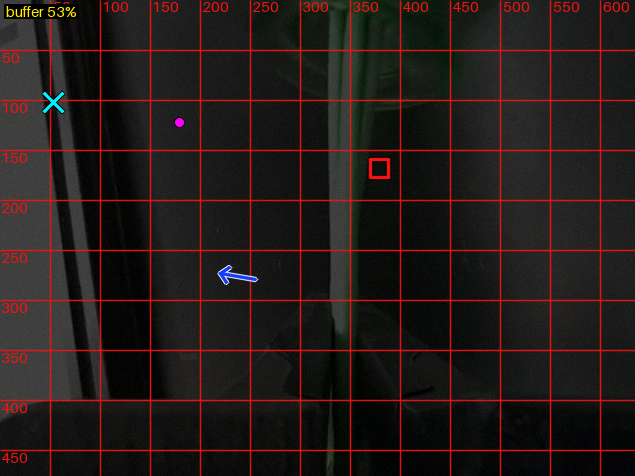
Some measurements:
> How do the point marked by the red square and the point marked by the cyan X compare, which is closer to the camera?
the point marked by the red square
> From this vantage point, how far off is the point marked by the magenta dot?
170 mm
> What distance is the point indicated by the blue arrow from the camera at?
163 mm
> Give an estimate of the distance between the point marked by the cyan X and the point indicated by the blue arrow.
105 mm
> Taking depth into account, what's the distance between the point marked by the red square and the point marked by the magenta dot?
83 mm
